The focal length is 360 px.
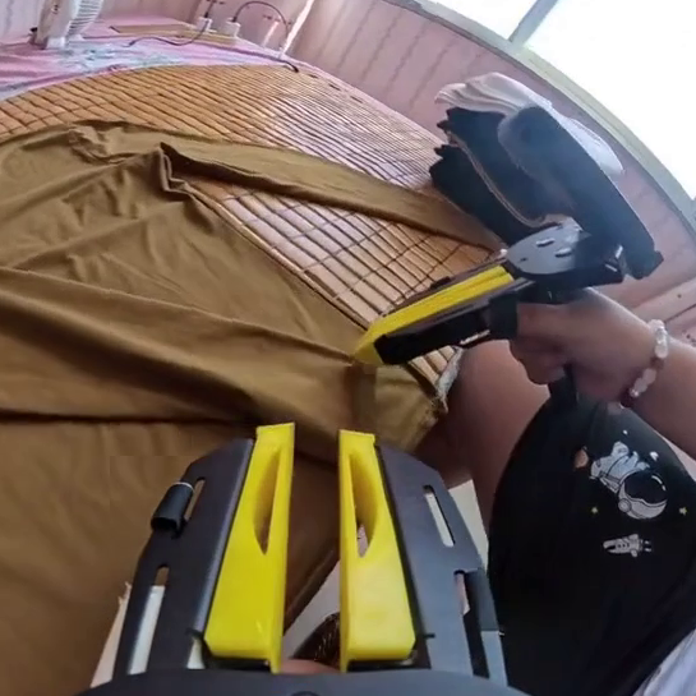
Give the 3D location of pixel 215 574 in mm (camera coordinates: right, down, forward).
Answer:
(-28, 46, 61)

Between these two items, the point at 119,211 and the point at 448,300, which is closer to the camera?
the point at 448,300

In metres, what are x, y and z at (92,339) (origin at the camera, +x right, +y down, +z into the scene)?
(-0.154, -0.012, 0.187)

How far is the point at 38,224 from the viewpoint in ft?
0.757

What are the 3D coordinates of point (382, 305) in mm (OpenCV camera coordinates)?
(31, -39, 327)

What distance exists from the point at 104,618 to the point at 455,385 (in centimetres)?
35.6

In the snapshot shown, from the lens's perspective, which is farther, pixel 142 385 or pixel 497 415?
pixel 497 415

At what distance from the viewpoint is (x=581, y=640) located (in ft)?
0.494

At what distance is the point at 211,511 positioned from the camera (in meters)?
0.077

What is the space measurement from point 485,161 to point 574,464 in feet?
1.568

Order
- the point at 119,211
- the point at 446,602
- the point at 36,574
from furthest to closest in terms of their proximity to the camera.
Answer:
the point at 119,211
the point at 36,574
the point at 446,602

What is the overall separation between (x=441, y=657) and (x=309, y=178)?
46.3cm

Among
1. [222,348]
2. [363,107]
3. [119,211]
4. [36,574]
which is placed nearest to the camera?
[36,574]

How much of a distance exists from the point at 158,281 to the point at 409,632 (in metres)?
0.259

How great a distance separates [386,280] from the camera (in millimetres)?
356

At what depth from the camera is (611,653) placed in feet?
0.427

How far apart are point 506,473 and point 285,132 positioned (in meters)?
0.542

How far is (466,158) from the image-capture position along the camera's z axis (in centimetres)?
54.0

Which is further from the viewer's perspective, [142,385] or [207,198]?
[207,198]

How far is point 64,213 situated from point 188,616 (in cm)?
33.8

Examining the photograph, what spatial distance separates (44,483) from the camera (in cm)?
13.4

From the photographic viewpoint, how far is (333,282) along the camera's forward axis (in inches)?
12.54

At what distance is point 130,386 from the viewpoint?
0.184m
